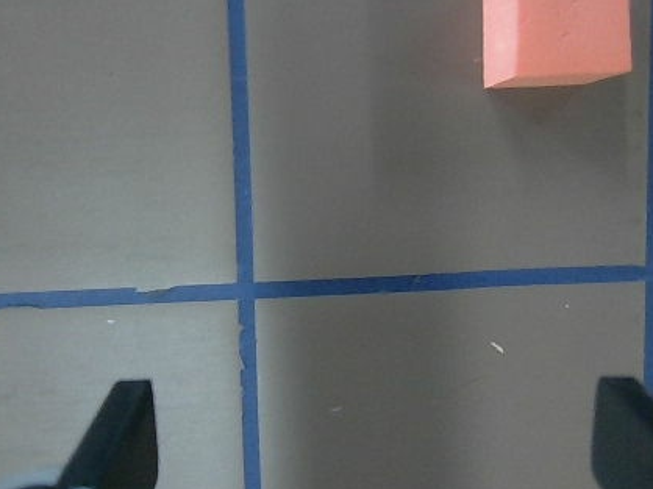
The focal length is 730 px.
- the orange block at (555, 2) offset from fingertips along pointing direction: 9 in
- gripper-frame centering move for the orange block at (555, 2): 4 in right, then 4 in up
